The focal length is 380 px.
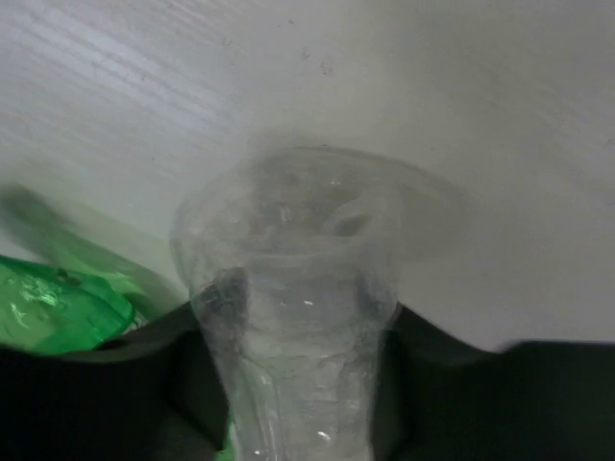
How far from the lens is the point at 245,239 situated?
0.140 meters

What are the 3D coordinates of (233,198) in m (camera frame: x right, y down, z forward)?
(-0.029, -0.010, 0.134)

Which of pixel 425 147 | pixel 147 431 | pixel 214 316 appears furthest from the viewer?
pixel 425 147

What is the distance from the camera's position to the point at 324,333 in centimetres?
13.8

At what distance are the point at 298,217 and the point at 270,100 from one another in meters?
0.042

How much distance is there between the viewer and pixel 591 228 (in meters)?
0.130

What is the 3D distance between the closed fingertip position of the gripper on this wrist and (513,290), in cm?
8.5

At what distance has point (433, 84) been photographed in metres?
0.107

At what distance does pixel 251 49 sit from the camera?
0.105 meters

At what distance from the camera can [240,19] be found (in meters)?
0.101

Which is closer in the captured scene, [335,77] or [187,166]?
[335,77]

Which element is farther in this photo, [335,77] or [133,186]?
[133,186]

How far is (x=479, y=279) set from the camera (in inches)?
5.79

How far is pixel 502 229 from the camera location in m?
0.133

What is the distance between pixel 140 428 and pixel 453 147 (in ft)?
0.353

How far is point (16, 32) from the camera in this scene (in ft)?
0.350

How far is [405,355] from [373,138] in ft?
0.232

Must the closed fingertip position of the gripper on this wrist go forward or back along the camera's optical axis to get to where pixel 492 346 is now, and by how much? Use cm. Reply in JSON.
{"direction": "forward", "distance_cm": 2.1}

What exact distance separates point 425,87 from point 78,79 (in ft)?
0.340

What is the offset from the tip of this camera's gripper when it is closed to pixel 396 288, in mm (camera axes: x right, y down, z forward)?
(38, 6, 4)

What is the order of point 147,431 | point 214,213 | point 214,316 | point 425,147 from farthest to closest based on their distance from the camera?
point 214,213 > point 425,147 > point 214,316 > point 147,431

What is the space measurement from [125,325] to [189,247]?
0.123 feet

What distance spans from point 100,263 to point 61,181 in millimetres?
39

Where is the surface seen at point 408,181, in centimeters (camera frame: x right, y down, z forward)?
(3.1, -1.5, 12.5)

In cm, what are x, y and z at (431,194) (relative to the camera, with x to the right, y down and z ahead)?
(3.9, -1.1, 12.7)

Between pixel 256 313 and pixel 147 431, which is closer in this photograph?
pixel 147 431

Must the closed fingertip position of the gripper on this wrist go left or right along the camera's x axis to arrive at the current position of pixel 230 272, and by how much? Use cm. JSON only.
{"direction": "left", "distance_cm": 2.6}
